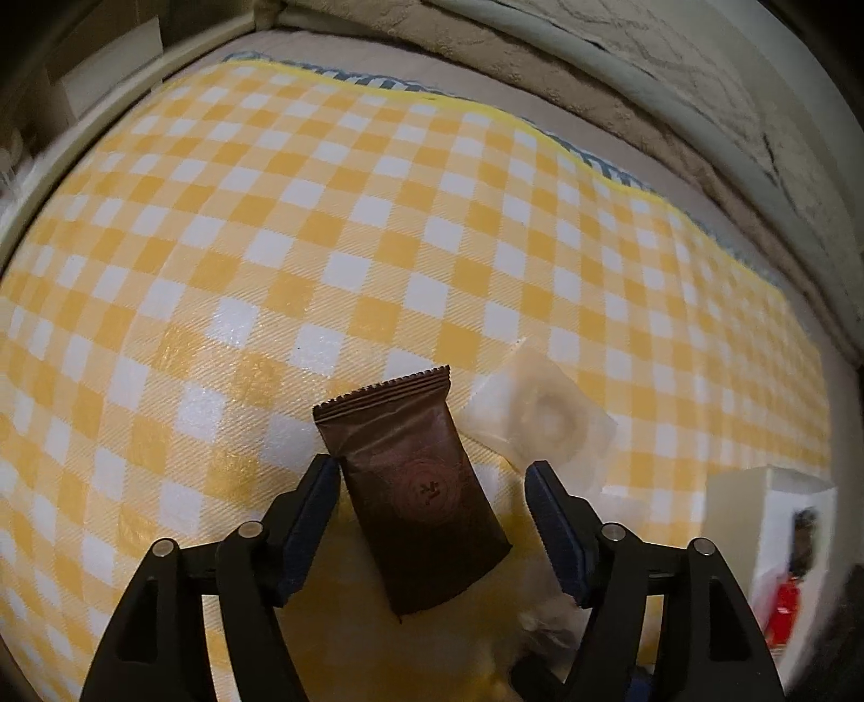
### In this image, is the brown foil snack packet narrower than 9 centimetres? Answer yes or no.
Yes.

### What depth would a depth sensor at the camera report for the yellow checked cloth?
Around 15.1 centimetres.

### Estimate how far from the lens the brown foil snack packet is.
I'd say 12.0 centimetres.

